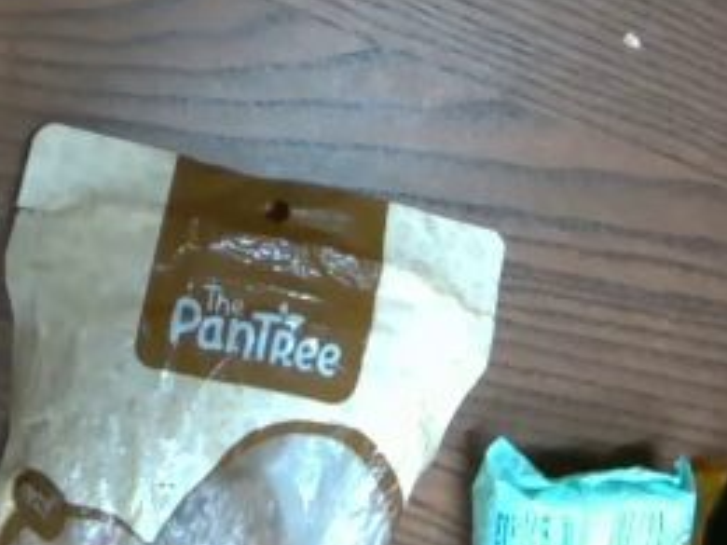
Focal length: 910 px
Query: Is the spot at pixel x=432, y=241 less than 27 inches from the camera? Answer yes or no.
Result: Yes
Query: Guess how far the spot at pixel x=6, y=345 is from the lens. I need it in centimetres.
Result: 27.9 centimetres
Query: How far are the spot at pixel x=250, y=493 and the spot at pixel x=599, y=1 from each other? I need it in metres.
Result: 0.200 metres
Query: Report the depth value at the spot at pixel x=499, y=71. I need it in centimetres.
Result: 31.2 centimetres
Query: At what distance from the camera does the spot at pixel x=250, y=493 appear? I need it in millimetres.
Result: 276 millimetres
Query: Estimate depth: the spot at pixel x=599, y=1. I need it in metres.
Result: 0.318 metres
